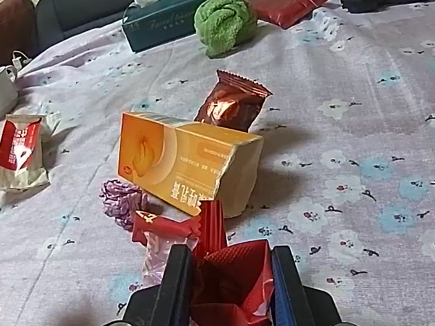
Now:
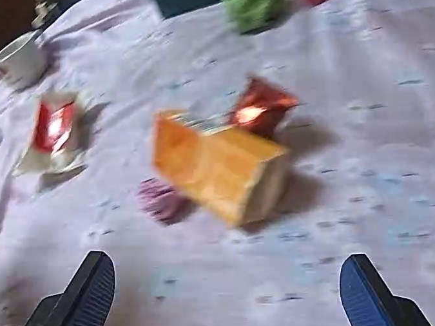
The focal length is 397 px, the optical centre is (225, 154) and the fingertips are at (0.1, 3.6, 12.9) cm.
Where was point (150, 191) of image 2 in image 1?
[114, 192]
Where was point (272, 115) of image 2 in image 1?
[244, 108]
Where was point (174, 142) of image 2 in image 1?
[141, 140]
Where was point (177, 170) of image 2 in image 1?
[144, 171]
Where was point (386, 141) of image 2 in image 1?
[368, 132]
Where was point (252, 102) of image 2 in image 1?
[223, 96]
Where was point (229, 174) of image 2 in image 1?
[200, 166]
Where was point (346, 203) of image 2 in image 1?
[331, 192]
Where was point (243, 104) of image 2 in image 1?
[212, 97]
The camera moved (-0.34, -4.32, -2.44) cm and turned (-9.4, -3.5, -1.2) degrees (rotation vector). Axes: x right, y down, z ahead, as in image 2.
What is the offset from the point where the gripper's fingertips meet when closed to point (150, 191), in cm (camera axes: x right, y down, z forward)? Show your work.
Match in image 1: (114, 192)
Lens distortion: small
Corrected for the turn = (114, 192) rotated by (9.4, 3.5, 1.2) degrees = (140, 125)
Shift in y = 125 - 191 = -66 px
Pixels from centre = 125 - 154 = -29 px
Depth = (focal length * move down - pixels from centre * move ahead) / shift = (397 * (-4.32) - (-29) * (-2.44)) / (-66) = (-1715.04 - 70.76) / (-66) = -1785.8 / (-66) = 27.1 cm
Right of the camera = (x - centre x) * depth / focal length = (150 - 225) * 27.1 / 397 = -5.1 cm
Down from the camera = (y - centre y) * depth / focal length = (191 - 154) * 27.1 / 397 = 2.5 cm
From the fingertips = (right, down, depth) - fingertips = (-5.1, 2.5, 27.1) - (0.1, 3.6, 12.9) = (-5.2, -1.1, 14.2) cm
Would the fingertips close on that exact spot? no
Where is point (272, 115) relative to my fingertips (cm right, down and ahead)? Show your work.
Match in image 1: (244, 108)
Lens distortion: small
Corrected for the turn = (244, 108) rotated by (9.4, 3.5, 1.2) degrees = (271, 40)
Shift in y = 40 - 115 = -75 px
Pixels from centre = 40 - 154 = -114 px
Depth = (focal length * move down - pixels from centre * move ahead) / shift = (397 * (-4.32) - (-114) * (-2.44)) / (-75) = (-1715.04 - 278.16) / (-75) = -1993.2 / (-75) = 26.6 cm
Right of the camera = (x - centre x) * depth / focal length = (272 - 225) * 26.6 / 397 = 3.1 cm
Down from the camera = (y - centre y) * depth / focal length = (115 - 154) * 26.6 / 397 = -2.6 cm
From the fingertips = (right, down, depth) - fingertips = (3.1, -2.6, 26.6) - (0.1, 3.6, 12.9) = (3.0, -6.2, 13.7) cm
Would the fingertips close on that exact spot? no
